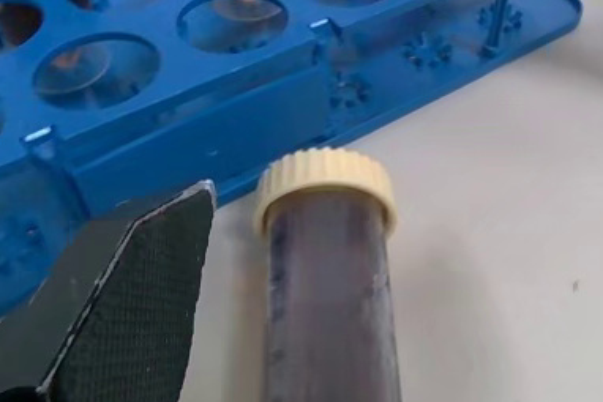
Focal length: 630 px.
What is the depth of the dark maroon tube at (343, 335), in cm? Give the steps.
Real size ≈ 2.6 cm
Edge pixels: (264, 336), (394, 335)
Size in pixels = √((394 - 264)² + (336 - 335)²) = 130 px
Distance = focal length × real size / size in pixels = 630 × 2.6 / 130 = 12.6 cm
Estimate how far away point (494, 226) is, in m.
0.172
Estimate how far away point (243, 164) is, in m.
0.177
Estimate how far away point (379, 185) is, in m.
0.152
